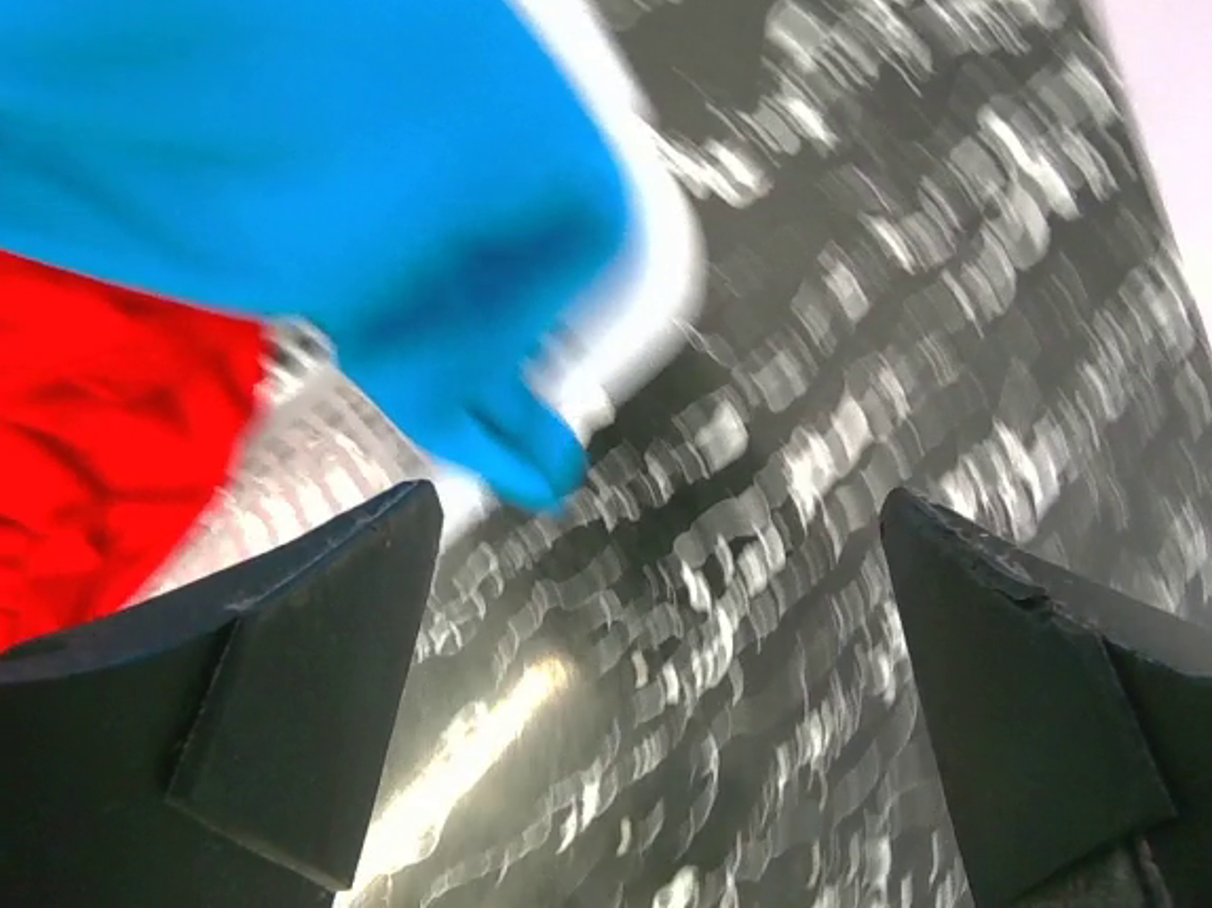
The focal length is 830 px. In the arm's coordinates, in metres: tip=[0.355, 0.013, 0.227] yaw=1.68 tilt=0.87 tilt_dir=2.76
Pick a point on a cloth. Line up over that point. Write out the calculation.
Cloth: pixel (125, 391)
Where the gripper would land: (487, 434)
Offset right in the image ≈ -0.094 m
Offset up in the image ≈ 0.008 m
Image right, in the arm's axes = (cos(yaw), sin(yaw)) = (cos(1.68), sin(1.68)) = (-0.109, 0.994)
Image up, in the arm's axes = (-sin(yaw), cos(yaw)) = (-0.994, -0.109)
Move = offset right * image right + offset up * image up = -0.094 * (-0.109, 0.994) + 0.008 * (-0.994, -0.109) = (0.002, -0.094) m
Goal = tip + move = (0.355, 0.013) + (0.002, -0.094) = (0.357, -0.081) m
Length of the move = sqrt(0.002^2 + (-0.094)^2) = 0.094 m
Lined up already (within 0.02 m)? 0.094 >= 0.02, so no
